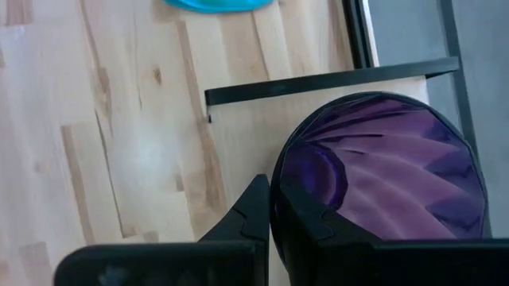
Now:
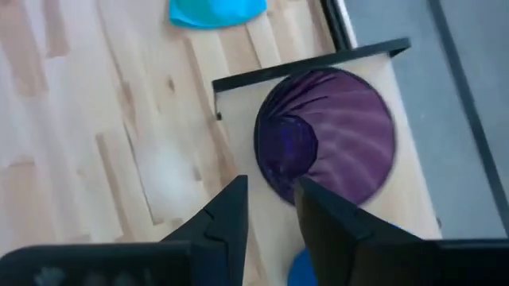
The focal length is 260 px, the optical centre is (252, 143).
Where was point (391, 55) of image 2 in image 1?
[427, 77]
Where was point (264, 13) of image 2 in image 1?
[275, 2]
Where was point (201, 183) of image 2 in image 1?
[183, 194]
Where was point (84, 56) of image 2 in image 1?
[53, 29]
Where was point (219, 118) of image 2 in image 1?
[210, 121]
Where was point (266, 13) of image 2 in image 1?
[277, 2]
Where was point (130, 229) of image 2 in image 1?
[94, 239]
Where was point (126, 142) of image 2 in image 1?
[97, 138]
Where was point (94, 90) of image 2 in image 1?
[62, 72]
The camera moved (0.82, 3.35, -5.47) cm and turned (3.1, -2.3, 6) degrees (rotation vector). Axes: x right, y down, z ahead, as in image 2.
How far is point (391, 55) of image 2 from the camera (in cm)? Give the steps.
Same point in image 1: (427, 77)
Lens distortion: small
Corrected for the turn = (427, 77) rotated by (-3.1, 2.3, -6) degrees = (433, 72)
Shift in x = 433 - 391 = 42 px
Pixels from centre = 433 - 252 = 181 px
Depth = (focal length * move right - pixels from centre * move ahead) / shift = (260 * 0.82 - 181 * (-5.47)) / 42 = (213.2 - (-990.07)) / 42 = 1203.27 / 42 = 28.6 cm
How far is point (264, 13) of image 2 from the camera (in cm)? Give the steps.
Same point in image 1: (275, 2)
Lens distortion: small
Corrected for the turn = (275, 2) rotated by (-3.1, 2.3, -6) degrees = (271, 17)
Shift in x = 271 - 264 = 7 px, too small to triangulate
Depth ~ 43.2 cm
